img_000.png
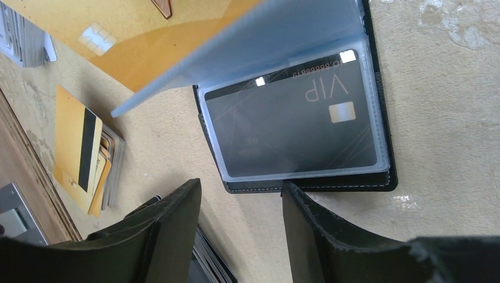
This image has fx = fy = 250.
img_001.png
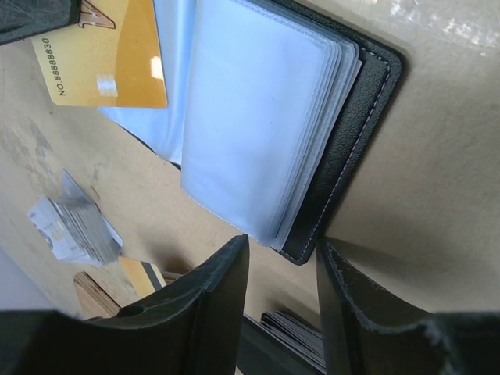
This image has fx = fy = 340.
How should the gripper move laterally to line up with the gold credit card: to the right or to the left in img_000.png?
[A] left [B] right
[A] left
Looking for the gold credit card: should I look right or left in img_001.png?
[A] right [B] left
[B] left
